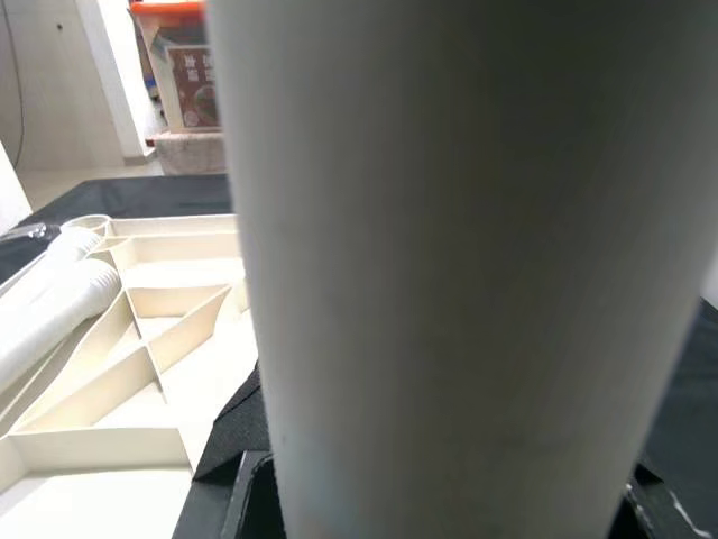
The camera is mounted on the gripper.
### For this photo, is the spot at pixel 168,143 or the spot at pixel 141,417 closer to the camera?
A: the spot at pixel 168,143
B: the spot at pixel 141,417
B

### Camera distance of the spot at pixel 315,98?
A: 43 millimetres
B: 68 millimetres
A

### From the viewpoint of this shot, is the spot at pixel 361,308 under 80 millimetres away?
A: Yes
B: No
A

